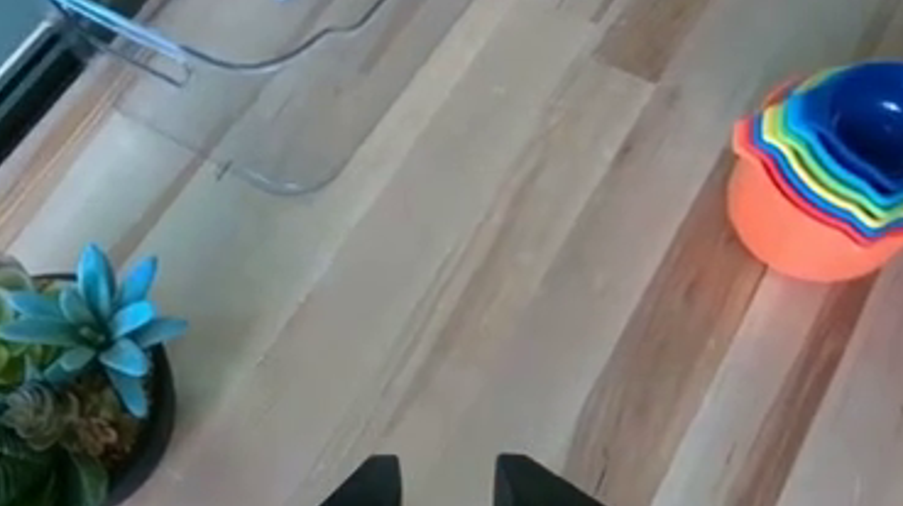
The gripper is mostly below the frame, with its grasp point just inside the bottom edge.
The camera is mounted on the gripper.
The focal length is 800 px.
Is the spiky plant seen at (11,482) inside 9 centimeters of the manipulator's finger tips?

nope

